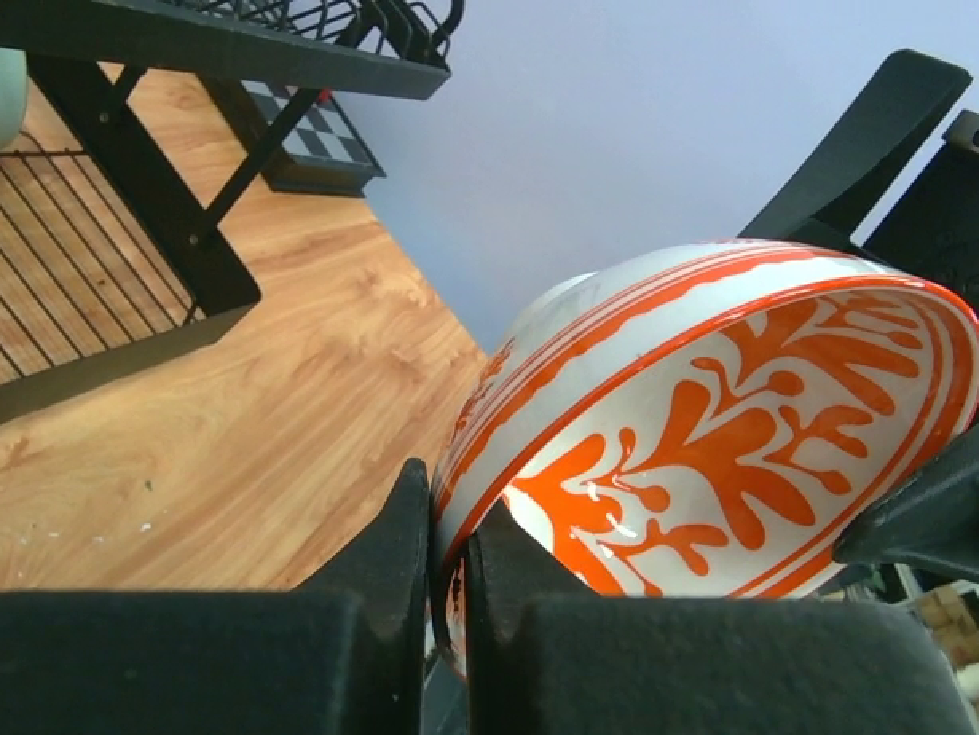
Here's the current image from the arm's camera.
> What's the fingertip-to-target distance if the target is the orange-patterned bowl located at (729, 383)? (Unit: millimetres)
Approximately 67 millimeters
